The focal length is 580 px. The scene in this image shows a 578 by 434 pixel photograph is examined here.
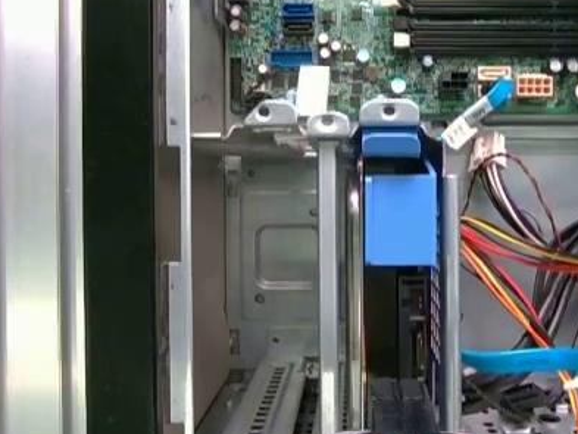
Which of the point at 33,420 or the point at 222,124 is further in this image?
the point at 33,420

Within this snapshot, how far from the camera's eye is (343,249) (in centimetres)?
17.9

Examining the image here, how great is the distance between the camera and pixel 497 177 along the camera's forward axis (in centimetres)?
29.1

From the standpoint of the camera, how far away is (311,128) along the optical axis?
0.168 meters

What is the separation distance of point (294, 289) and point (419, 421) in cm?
20.0

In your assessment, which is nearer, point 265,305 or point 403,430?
point 403,430

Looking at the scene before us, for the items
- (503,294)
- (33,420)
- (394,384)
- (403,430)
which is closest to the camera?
(403,430)

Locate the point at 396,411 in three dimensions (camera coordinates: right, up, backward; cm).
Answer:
(2.6, -4.6, -13.9)

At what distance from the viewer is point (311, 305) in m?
0.330

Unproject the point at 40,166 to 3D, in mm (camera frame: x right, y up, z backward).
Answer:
(-139, 29, -345)

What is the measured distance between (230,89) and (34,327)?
17.6 centimetres

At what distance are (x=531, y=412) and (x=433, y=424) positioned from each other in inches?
6.41

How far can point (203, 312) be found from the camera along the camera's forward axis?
0.276 m

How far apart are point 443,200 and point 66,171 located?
24.0 centimetres

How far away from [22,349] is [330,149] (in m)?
0.260

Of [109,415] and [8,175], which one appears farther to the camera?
[8,175]

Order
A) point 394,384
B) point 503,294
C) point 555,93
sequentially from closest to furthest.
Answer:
point 394,384, point 503,294, point 555,93

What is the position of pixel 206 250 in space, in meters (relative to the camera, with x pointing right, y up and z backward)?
(-0.039, -0.016, -0.289)

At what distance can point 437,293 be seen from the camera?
17.7 centimetres

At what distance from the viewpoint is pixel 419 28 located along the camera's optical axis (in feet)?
0.963

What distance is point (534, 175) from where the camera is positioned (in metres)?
0.309

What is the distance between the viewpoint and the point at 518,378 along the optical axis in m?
0.251

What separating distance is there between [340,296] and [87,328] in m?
0.071
